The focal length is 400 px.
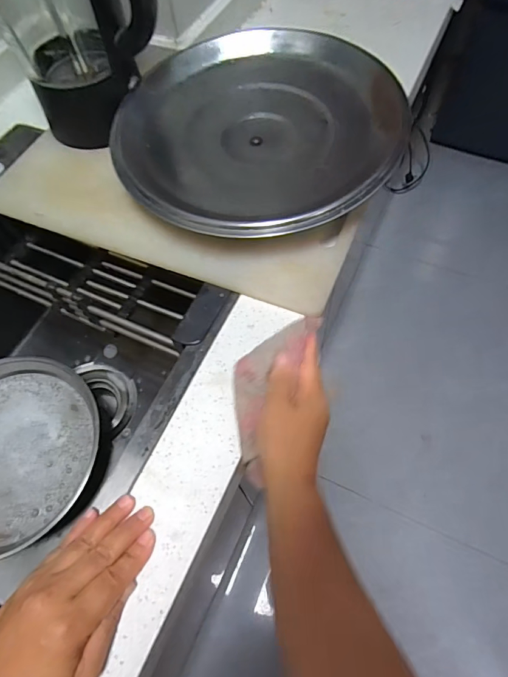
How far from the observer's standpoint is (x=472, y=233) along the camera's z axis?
4.983 feet

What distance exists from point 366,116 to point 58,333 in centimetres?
57.8

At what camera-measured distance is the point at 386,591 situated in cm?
103.8

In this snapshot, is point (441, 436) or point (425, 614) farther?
point (441, 436)

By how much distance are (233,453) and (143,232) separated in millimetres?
281

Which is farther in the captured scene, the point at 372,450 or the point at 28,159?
the point at 372,450

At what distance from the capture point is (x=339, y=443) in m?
1.18

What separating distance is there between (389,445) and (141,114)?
1.03 meters

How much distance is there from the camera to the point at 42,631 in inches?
10.08

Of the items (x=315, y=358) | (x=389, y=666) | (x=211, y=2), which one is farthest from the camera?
(x=211, y=2)

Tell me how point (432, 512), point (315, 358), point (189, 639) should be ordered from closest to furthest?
1. point (315, 358)
2. point (189, 639)
3. point (432, 512)

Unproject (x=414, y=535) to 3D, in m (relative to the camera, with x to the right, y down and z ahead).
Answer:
(0.426, 0.523, 1.070)

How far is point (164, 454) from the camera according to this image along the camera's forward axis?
0.36 meters

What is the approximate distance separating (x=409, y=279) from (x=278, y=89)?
0.98 meters

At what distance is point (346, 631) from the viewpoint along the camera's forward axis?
25.0 centimetres

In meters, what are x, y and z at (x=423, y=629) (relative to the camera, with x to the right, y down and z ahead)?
(0.415, 0.714, 0.987)

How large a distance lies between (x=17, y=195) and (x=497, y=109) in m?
1.82

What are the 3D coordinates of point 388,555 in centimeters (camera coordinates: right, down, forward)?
(35.7, 57.5, 106.8)

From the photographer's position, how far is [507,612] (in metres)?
0.98

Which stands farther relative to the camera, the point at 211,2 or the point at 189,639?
the point at 189,639

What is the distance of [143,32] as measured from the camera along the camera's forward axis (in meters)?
0.46

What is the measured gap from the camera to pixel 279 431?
1.056ft
